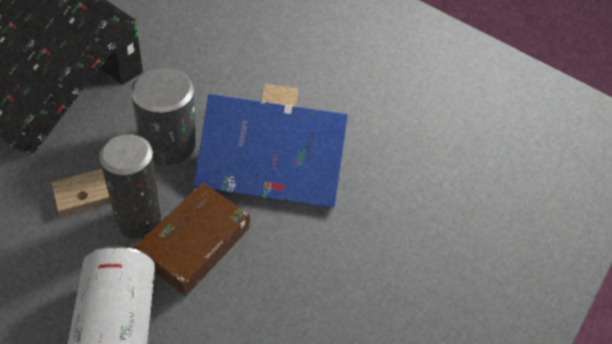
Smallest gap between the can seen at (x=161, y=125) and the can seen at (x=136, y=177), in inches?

approx. 2.3 inches

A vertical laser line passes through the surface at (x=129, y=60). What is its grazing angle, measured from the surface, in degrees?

approx. 0°

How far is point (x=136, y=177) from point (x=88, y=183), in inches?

approx. 5.8 inches

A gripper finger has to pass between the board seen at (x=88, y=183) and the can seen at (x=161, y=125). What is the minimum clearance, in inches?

approx. 1.8 inches

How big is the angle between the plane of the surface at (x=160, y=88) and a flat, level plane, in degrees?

approx. 0°

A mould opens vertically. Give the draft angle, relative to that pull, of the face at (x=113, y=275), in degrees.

approx. 85°

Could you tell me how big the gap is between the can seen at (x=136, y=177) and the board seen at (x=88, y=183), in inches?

approx. 0.5 inches

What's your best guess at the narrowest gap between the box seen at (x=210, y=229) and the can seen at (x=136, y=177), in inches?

approx. 0.4 inches

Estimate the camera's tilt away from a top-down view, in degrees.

approx. 38°

